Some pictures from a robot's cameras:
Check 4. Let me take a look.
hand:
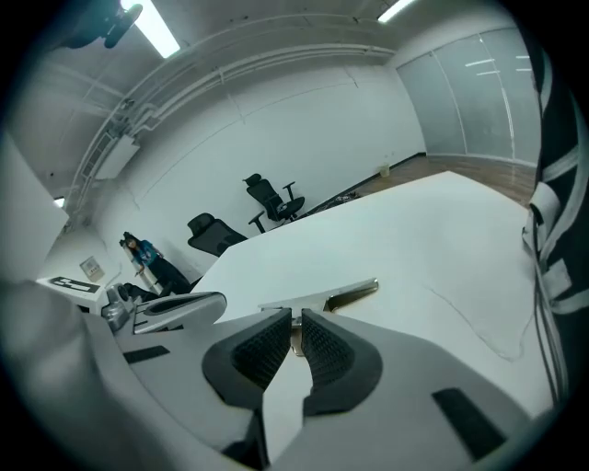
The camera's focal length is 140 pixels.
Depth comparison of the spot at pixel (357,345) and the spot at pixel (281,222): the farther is the spot at pixel (281,222).
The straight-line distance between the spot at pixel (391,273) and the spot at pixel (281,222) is 2.37 m.
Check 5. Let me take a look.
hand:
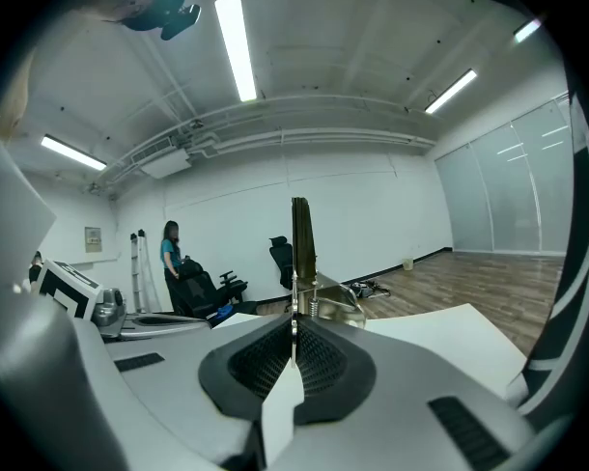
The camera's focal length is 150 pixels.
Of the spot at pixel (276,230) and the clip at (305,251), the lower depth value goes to the clip at (305,251).
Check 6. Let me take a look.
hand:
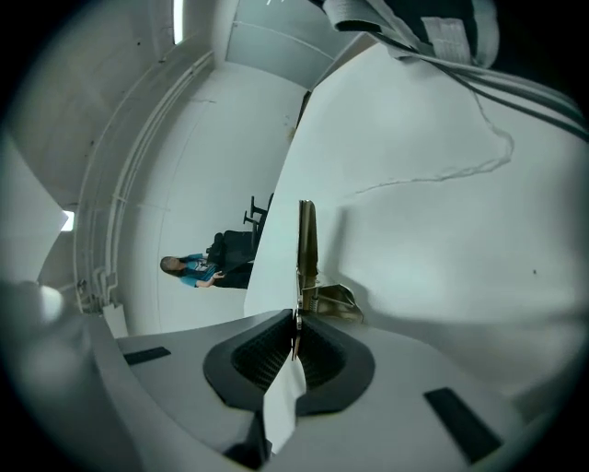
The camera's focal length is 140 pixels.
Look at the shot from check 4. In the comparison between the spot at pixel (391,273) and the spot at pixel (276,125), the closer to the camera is the spot at pixel (391,273).
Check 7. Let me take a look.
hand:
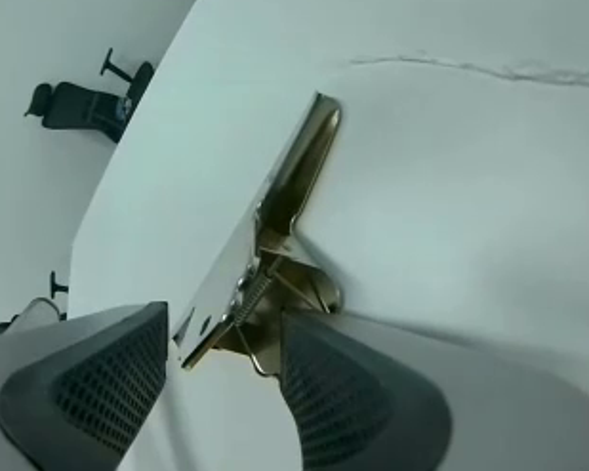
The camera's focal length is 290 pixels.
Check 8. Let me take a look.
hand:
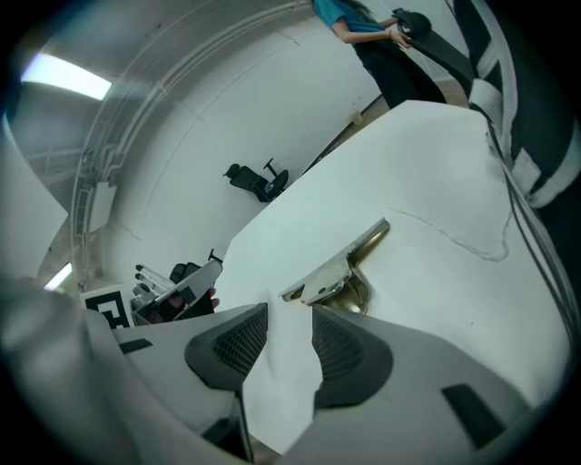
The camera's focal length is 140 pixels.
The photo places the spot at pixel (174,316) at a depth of 0.13 m.
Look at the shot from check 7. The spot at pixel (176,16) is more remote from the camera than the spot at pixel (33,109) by 0.53 m.
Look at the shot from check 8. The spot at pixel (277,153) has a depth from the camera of 2.17 m.
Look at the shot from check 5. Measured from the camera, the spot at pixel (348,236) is 2.59 m away.
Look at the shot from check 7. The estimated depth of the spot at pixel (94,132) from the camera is 1.81 m.
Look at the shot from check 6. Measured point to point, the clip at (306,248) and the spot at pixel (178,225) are 2.59 m apart.
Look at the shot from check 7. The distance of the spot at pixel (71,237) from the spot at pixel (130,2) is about 2.09 m.
